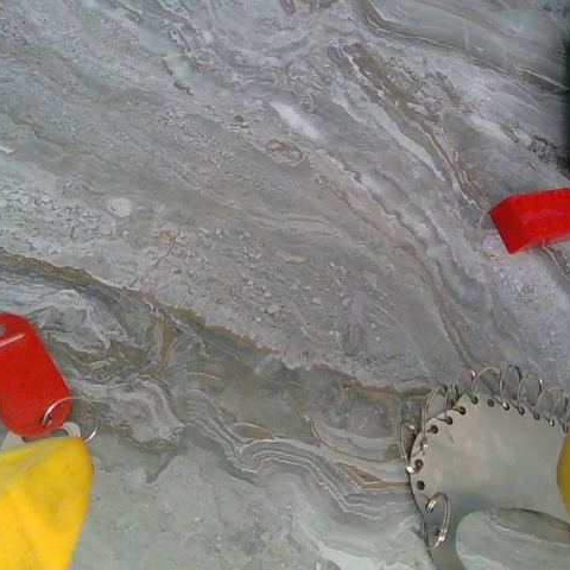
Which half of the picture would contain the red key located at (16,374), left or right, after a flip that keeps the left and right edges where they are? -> left
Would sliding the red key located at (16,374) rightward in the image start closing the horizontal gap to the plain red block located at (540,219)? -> yes
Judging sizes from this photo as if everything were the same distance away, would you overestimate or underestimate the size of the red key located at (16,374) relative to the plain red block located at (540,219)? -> overestimate
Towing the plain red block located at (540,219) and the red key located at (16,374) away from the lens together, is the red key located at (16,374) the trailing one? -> yes
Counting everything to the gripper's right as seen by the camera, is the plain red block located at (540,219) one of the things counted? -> yes
